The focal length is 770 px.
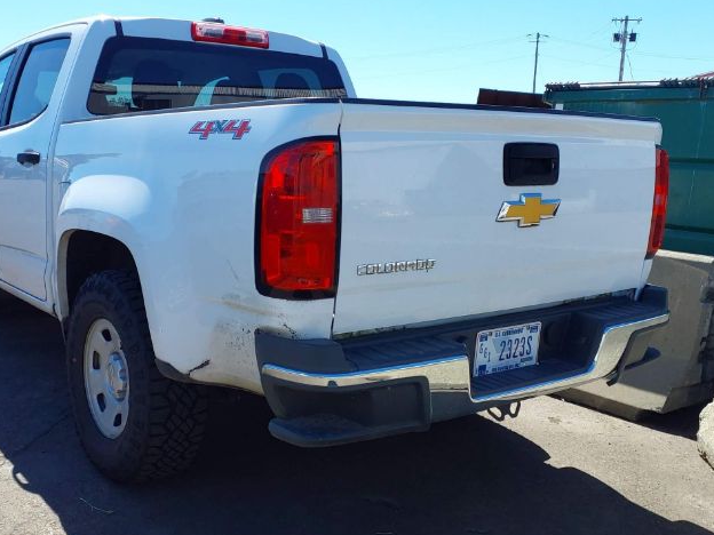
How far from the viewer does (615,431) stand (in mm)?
4483

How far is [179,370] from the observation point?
9.17ft

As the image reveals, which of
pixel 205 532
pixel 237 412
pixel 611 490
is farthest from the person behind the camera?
pixel 237 412

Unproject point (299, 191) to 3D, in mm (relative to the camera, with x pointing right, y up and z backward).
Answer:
(-181, 236, -2395)

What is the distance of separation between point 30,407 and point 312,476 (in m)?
1.83

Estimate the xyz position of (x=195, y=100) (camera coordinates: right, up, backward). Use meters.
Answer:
(-0.90, 0.92, -4.23)

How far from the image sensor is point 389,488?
3493 millimetres

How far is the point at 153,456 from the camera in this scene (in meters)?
3.11

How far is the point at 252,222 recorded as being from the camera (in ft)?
8.06

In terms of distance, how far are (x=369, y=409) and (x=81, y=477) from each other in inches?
66.8

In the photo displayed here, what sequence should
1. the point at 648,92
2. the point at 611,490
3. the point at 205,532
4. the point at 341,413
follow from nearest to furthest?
1. the point at 341,413
2. the point at 205,532
3. the point at 611,490
4. the point at 648,92

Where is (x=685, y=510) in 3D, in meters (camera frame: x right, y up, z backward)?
(1.47, -1.09, -3.51)

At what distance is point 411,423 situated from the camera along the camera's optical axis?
102 inches

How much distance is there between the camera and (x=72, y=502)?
10.5ft

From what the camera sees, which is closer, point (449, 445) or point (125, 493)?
point (125, 493)

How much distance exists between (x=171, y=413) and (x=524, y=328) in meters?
1.45

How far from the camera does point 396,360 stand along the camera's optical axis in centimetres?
249

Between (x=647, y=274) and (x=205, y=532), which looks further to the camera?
(x=647, y=274)

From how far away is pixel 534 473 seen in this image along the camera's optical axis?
3.78 meters

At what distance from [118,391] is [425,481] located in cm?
147

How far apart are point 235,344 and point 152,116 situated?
1.02 m

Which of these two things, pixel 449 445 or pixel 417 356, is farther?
pixel 449 445

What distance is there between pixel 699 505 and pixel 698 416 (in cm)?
133
